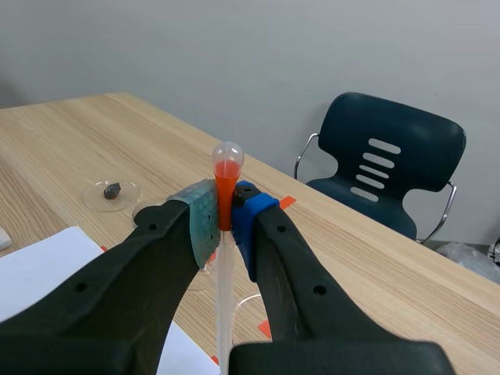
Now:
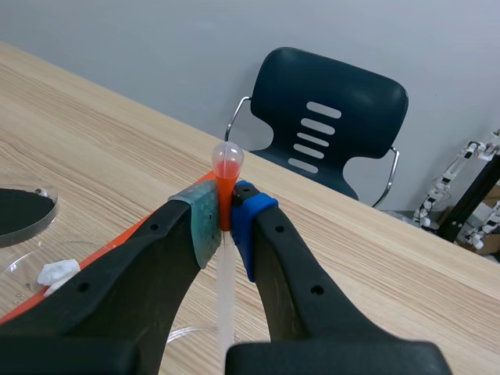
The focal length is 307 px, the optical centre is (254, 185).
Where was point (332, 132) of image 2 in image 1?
[392, 166]
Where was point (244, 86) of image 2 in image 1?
[313, 124]
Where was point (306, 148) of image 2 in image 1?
[368, 179]
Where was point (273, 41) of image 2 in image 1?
[341, 86]
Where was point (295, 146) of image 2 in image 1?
[357, 176]
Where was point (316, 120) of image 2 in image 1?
[376, 155]
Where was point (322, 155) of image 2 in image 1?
[382, 186]
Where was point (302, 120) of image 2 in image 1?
[364, 154]
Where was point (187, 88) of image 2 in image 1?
[266, 125]
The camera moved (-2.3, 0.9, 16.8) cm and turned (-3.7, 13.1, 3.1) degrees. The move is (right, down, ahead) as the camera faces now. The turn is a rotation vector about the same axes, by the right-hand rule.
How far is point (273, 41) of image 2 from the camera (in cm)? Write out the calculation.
Same point in image 1: (341, 86)
Lens distortion: small
Corrected for the turn = (341, 86) rotated by (3.7, -13.1, -3.1) degrees = (264, 65)
Disparity in y = 65 - 41 = 24 px
Pixels from centre = 65 - 185 = -120 px
Depth = (focal length * move down - pixels from centre * move ahead) / disparity = (307 * 0.9 - (-120) * 16.8) / 24 = (276.3 - (-2016)) / 24 = 2292.3 / 24 = 95.5 cm
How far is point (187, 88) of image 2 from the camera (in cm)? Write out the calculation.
Same point in image 1: (266, 125)
Lens distortion: small
Corrected for the turn = (266, 125) rotated by (3.7, -13.1, -3.1) degrees = (191, 104)
Disparity in y = 104 - 88 = 16 px
Pixels from centre = 104 - 185 = -81 px
Depth = (focal length * move down - pixels from centre * move ahead) / disparity = (307 * 0.9 - (-81) * 16.8) / 16 = (276.3 - (-1360.8)) / 16 = 1637.1 / 16 = 102.3 cm
